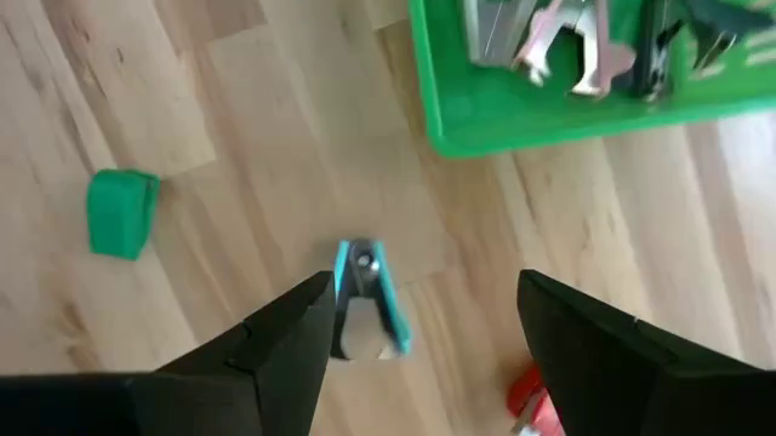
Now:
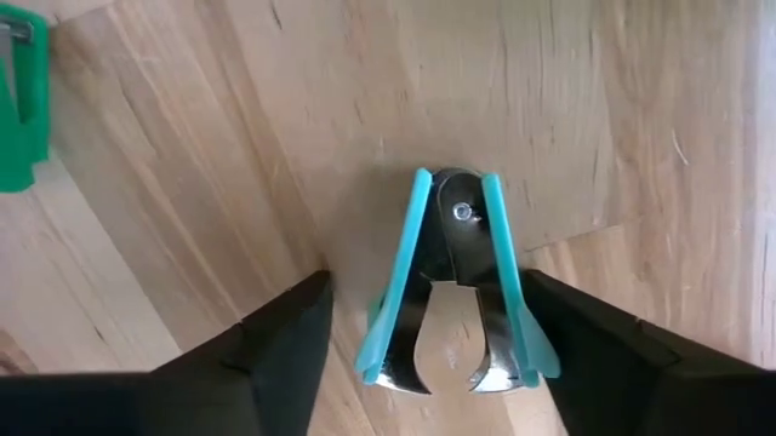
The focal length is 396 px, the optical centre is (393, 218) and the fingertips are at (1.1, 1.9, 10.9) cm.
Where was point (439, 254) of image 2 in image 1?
[353, 284]
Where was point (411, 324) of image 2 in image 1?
[340, 322]
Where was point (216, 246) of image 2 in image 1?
[231, 287]
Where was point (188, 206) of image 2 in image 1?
[218, 267]
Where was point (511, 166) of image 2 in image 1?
[390, 237]
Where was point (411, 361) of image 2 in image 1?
[338, 341]
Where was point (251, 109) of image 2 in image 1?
[255, 215]
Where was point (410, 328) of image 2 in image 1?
[339, 324]
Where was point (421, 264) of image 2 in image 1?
[344, 289]
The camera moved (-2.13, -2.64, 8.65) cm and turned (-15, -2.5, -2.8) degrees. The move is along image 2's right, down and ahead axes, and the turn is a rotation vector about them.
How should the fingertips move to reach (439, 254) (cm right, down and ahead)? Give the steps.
Same point in image 1: (353, 284)
Lens distortion: small
Corrected for the turn = (353, 284) rotated by (15, 2.5, 2.8) degrees = (370, 178)
Disparity in y = 178 - 254 = -76 px
Pixels from centre = 178 - 218 = -40 px
Depth = (focal length × move down - pixels from centre × move ahead) / disparity = (396 × (-2.64) - (-40) × 8.65) / (-76) = (-1045.44 - (-346)) / (-76) = -699.44 / (-76) = 9.2 cm
Right of the camera = (x - centre x) × depth / focal length = (439 - 393) × 9.2 / 396 = 1.1 cm
Down from the camera = (y - centre y) × depth / focal length = (254 - 218) × 9.2 / 396 = 0.8 cm
From the fingertips = (right, down, depth) - fingertips = (1.1, 0.8, 9.2) - (1.1, 1.9, 10.9) = (0.0, -1.1, -1.7) cm
If I closed now, would that point be between the fingertips? maybe
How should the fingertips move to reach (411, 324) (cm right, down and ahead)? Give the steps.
Same point in image 1: (340, 322)
Lens distortion: small
Corrected for the turn = (340, 322) rotated by (15, 2.5, 2.8) degrees = (357, 214)
Disparity in y = 214 - 324 = -110 px
Pixels from centre = 214 - 218 = -4 px
Depth = (focal length × move down - pixels from centre × move ahead) / disparity = (396 × (-2.64) - (-4) × 8.65) / (-110) = (-1045.44 - (-34.6)) / (-110) = -1010.84 / (-110) = 9.2 cm
Right of the camera = (x - centre x) × depth / focal length = (411 - 393) × 9.2 / 396 = 0.4 cm
Down from the camera = (y - centre y) × depth / focal length = (324 - 218) × 9.2 / 396 = 2.5 cm
From the fingertips = (right, down, depth) - fingertips = (0.4, 2.5, 9.2) - (1.1, 1.9, 10.9) = (-0.7, 0.6, -1.7) cm
If I closed now, would that point be between the fingertips? yes
